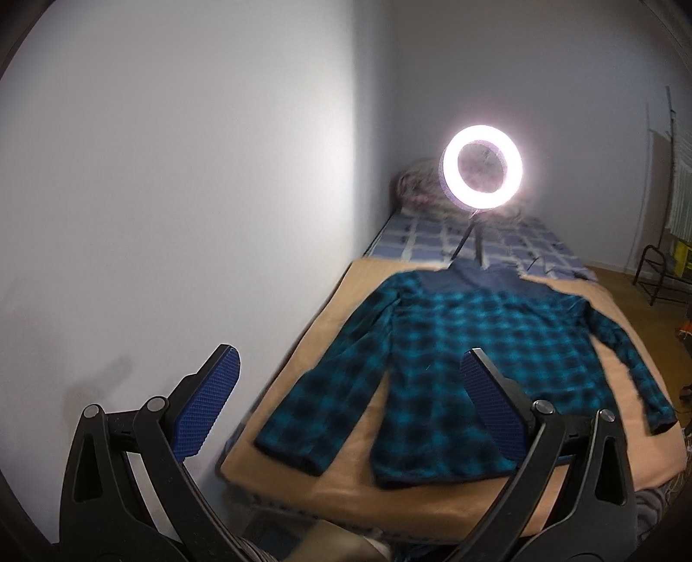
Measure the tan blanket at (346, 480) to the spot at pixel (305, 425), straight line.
108 mm
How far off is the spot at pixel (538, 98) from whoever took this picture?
The depth is 1135 mm.
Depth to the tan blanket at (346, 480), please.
278 mm.
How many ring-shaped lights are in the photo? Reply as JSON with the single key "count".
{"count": 1}
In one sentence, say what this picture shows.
A plaid long-sleeved shirt lies spread out on a bed in front of a two-fingered gripper, with a glowing light behind it.
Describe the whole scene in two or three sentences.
A blue-green and black checked shirt is laid flat on a tan cover on a bed beside a pale wall. A lit lamp on a stand shines behind the shirt, with patterned bedding further back. The two dark jaws of a gripper with blue pads reach in from the bottom of the view.
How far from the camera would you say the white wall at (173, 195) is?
219 mm or so.
